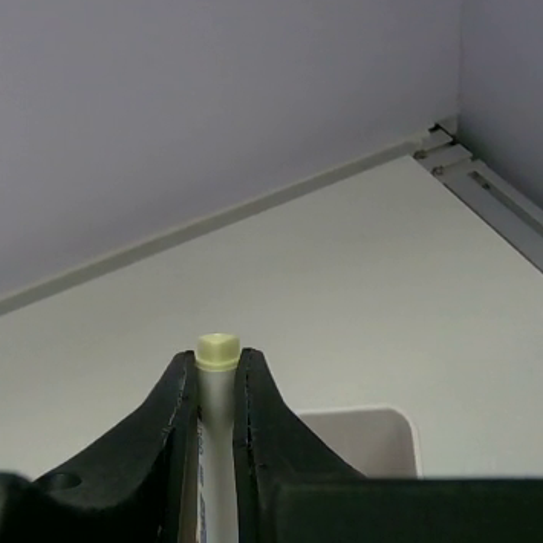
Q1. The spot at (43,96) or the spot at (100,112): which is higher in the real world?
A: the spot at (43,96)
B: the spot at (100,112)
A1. A

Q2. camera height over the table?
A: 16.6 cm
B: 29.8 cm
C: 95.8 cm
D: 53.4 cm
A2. B

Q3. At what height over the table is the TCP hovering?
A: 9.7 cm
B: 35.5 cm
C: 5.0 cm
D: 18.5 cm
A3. D

